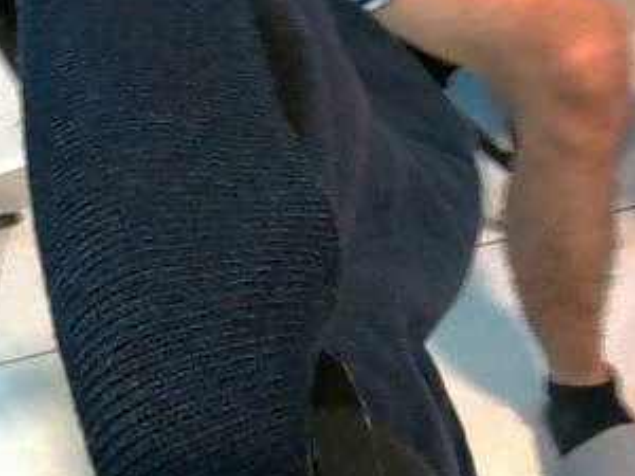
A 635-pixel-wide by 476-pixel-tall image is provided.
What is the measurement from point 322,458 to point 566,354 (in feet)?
2.73

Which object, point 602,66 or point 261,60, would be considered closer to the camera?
point 261,60

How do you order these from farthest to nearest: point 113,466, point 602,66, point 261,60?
1. point 602,66
2. point 261,60
3. point 113,466

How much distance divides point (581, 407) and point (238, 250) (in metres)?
0.87

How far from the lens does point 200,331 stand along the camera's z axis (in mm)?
71

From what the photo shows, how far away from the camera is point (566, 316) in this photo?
2.716ft

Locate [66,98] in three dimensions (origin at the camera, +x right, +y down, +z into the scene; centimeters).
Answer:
(-2.7, -1.5, 8.8)

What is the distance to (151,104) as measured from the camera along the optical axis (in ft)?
0.29

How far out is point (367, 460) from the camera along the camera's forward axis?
0.08 m

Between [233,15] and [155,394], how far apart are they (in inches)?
2.06

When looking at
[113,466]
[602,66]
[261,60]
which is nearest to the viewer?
[113,466]

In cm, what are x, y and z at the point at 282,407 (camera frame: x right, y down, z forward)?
(-0.3, 1.4, 7.2)

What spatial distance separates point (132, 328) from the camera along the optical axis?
2.79 inches

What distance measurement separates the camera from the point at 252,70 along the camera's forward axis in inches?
3.83

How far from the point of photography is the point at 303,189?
89mm

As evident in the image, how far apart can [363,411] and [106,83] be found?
4.3 centimetres

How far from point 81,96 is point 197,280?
2.7cm

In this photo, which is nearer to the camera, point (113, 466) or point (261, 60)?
point (113, 466)

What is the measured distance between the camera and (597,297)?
0.82 meters

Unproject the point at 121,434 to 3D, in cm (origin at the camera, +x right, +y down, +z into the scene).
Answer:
(-1.6, 1.6, 6.7)

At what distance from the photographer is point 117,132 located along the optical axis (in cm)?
8.5
